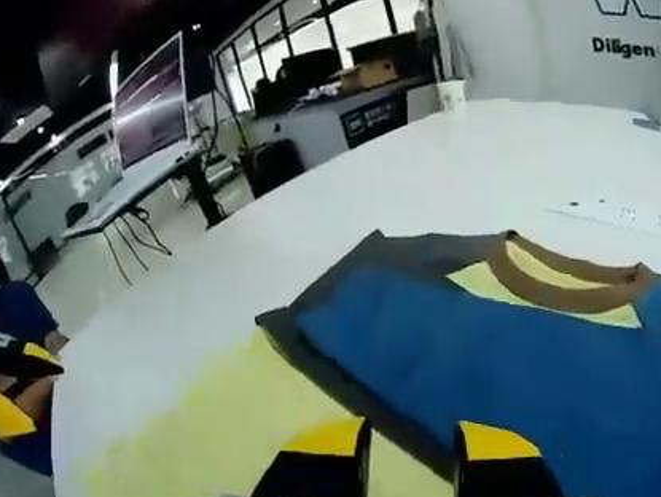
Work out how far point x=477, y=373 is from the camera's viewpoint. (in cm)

Approx. 17.4 cm.

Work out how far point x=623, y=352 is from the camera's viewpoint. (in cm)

Approx. 13.6 cm.

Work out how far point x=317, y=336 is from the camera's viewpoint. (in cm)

Approx. 23.6 cm.

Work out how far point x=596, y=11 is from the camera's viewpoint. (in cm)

Approx. 130.5 cm.

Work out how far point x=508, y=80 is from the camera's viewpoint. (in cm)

Approx. 194.4 cm.

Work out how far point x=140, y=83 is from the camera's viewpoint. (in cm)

Approx. 62.0 cm.

